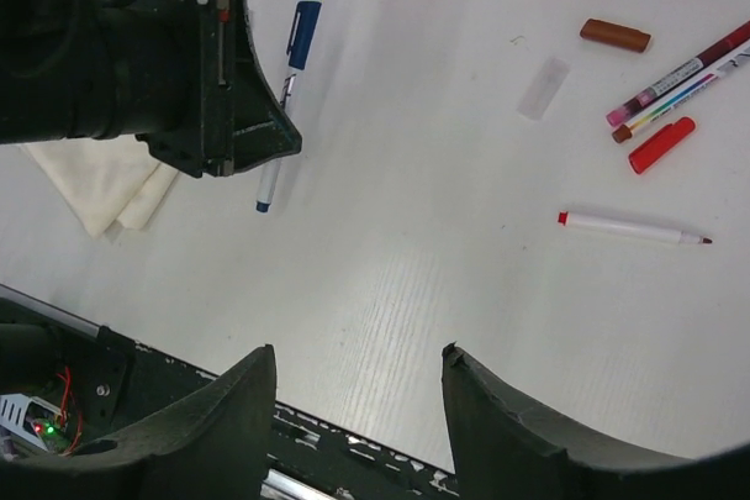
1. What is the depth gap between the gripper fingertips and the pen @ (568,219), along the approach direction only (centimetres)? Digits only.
15.4
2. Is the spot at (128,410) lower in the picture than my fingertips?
yes
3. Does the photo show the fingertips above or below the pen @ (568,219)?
below
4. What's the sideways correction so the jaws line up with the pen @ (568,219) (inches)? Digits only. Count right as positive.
+5.3
